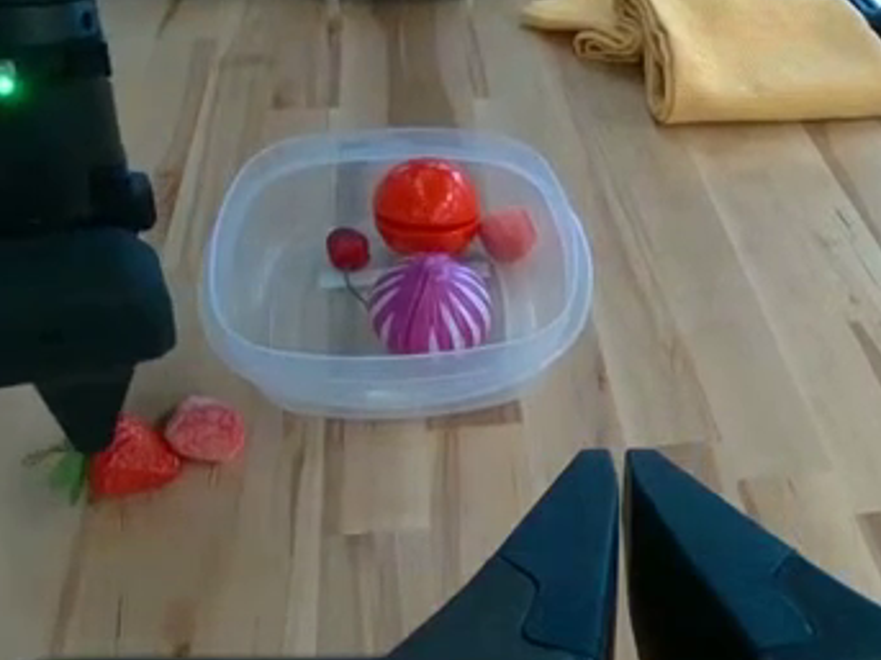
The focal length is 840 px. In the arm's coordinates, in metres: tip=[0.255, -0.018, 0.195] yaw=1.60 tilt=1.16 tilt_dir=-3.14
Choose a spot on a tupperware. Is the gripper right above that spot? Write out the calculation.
Tupperware: at (399, 270)
Spot straight below the gripper: below the image
Gap right in the image ≈ -0.071 m
Gap up in the image ≈ 0.244 m
Image right, in the arm's axes = (cos(yaw), sin(yaw)) = (cos(1.60), sin(1.60)) = (-0.029, 1.000)
Image up, in the arm's axes = (-sin(yaw), cos(yaw)) = (-1.000, -0.029)
Move = gap right × image right + gap up × image up = -0.071 × (-0.029, 1.000) + 0.244 × (-1.000, -0.029) = (-0.242, -0.078) m
Target = tip + move = (0.255, -0.018) + (-0.242, -0.078) = (0.013, -0.096) m
Length of the move = √((-0.242)² + (-0.078)²) = 0.254 m
Lined up (within 0.02 m)? 0.254 ≥ 0.02, so no
